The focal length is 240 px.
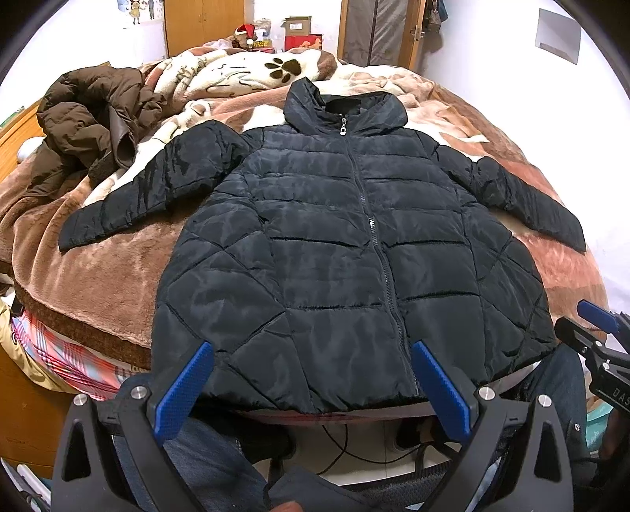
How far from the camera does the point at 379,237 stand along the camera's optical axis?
0.992 feet

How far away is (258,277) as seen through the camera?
240 millimetres

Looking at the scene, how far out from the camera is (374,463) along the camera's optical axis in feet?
1.567

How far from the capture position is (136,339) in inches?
8.72

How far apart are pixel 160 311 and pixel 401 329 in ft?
0.765

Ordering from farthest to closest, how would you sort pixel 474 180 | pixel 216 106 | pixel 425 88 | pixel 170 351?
pixel 425 88 → pixel 216 106 → pixel 474 180 → pixel 170 351

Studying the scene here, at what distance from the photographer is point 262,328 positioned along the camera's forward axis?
20.8 centimetres

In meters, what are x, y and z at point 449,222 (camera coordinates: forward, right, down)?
(0.315, 0.206, -0.071)

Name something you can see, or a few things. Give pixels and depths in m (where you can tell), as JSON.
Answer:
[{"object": "brown coat", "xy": [86, 122]}, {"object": "black quilted puffer jacket", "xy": [335, 252], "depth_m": 0.279}]

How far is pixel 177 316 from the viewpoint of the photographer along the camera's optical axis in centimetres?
18.7

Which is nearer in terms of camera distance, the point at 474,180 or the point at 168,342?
the point at 168,342

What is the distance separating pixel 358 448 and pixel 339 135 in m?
0.760

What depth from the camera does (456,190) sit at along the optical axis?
0.376m

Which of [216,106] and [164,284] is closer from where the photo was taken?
[164,284]

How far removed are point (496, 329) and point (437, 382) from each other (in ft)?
0.683

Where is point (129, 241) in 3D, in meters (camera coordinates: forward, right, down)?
(0.316, -0.300, -0.048)

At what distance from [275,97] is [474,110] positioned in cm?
83.5

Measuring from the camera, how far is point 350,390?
0.608 ft
